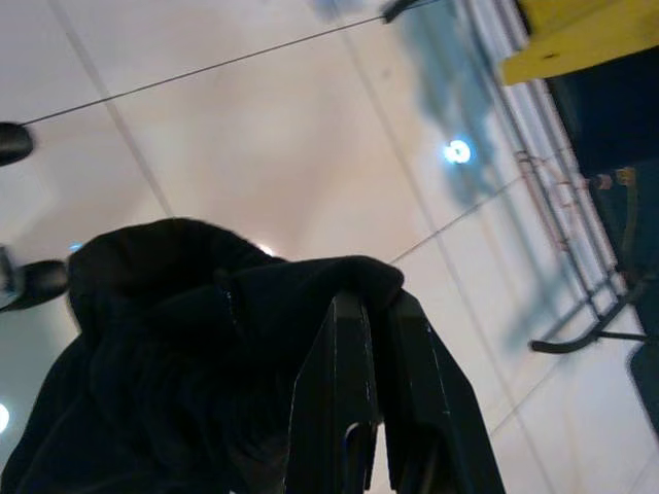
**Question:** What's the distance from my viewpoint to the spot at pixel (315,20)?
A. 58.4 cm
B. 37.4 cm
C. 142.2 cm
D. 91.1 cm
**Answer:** D

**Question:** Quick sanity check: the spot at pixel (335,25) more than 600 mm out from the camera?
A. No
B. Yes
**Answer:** B

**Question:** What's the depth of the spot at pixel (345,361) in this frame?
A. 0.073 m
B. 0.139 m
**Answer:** A

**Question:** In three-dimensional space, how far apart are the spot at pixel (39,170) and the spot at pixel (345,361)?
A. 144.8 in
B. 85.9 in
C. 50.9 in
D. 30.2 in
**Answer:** D

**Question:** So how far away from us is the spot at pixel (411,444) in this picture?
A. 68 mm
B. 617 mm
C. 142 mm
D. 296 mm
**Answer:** A

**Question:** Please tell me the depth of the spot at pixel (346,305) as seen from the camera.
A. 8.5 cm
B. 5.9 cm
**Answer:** A

